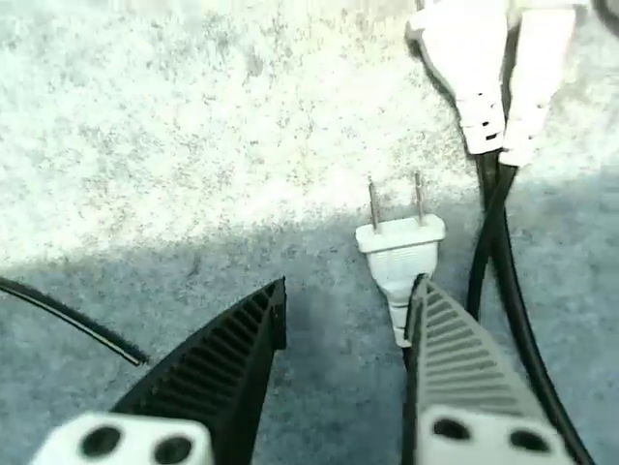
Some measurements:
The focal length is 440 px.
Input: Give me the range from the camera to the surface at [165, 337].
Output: About 138 millimeters.
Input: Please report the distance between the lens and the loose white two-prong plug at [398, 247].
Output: Approximately 120 millimeters.
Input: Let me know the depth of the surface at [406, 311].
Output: About 125 millimeters.
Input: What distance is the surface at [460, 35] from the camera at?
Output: It's 101 millimeters away.
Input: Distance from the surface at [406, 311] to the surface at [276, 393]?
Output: About 50 millimeters, straight-line.
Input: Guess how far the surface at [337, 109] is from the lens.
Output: About 117 millimeters from the camera.
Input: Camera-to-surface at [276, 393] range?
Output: Its depth is about 139 millimeters.
